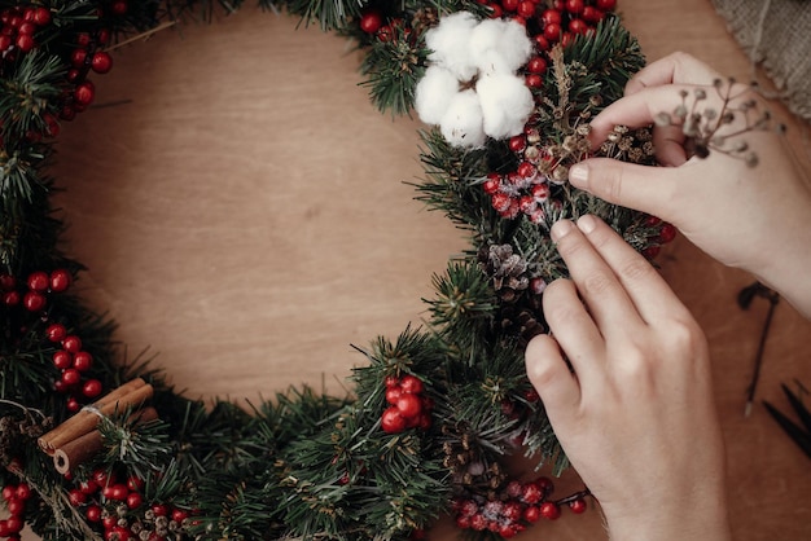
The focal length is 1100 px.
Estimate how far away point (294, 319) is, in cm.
62.5
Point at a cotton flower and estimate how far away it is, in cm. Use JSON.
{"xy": [474, 79], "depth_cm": 54.1}
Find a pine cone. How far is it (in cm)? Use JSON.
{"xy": [505, 272], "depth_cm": 53.7}
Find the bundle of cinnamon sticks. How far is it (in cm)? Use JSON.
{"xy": [87, 421], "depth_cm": 56.5}
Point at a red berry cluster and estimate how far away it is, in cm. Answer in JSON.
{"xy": [514, 507], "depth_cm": 56.9}
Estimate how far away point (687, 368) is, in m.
0.515
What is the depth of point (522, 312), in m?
0.545
